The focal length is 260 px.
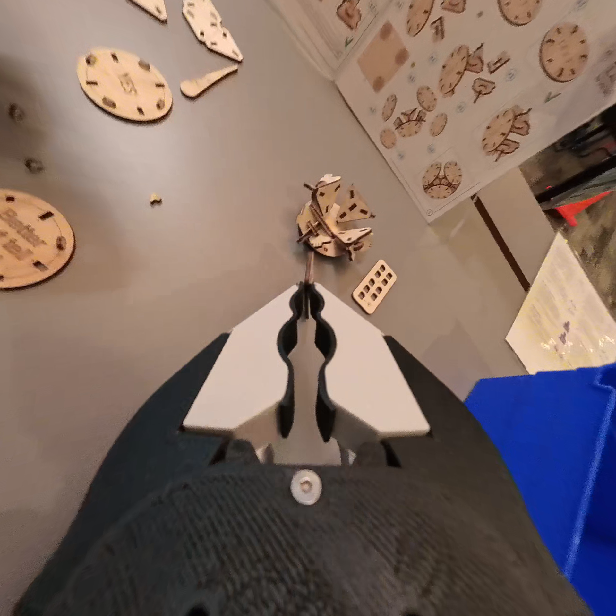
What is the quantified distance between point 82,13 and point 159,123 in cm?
8.5

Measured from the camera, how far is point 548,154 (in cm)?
231.8

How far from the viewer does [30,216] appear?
0.138m

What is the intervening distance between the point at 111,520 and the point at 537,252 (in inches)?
20.75

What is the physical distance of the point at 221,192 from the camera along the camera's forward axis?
0.191 metres

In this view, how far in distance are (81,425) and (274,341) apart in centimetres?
11.9

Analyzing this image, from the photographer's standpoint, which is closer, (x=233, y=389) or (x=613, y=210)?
(x=233, y=389)

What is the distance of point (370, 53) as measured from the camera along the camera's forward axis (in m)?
0.245

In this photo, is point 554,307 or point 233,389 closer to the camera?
point 233,389

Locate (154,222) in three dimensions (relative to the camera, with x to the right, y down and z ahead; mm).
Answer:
(-99, -55, 167)

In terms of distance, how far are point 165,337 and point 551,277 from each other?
507mm

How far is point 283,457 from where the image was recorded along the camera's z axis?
16.9 cm

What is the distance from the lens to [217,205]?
0.187 meters

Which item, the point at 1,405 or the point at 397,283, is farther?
the point at 397,283

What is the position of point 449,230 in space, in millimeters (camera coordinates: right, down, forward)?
(166, -91, 304)

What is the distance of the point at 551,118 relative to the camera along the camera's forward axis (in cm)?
21.2

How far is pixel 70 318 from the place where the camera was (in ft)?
0.451

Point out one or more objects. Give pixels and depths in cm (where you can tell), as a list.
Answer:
- slotted wooden plate [375, 290]: 23.1 cm
- counter [216, 200]: 18.9 cm
- half-built wooden model [333, 223]
- thin wooden strip [310, 268]: 20.0 cm
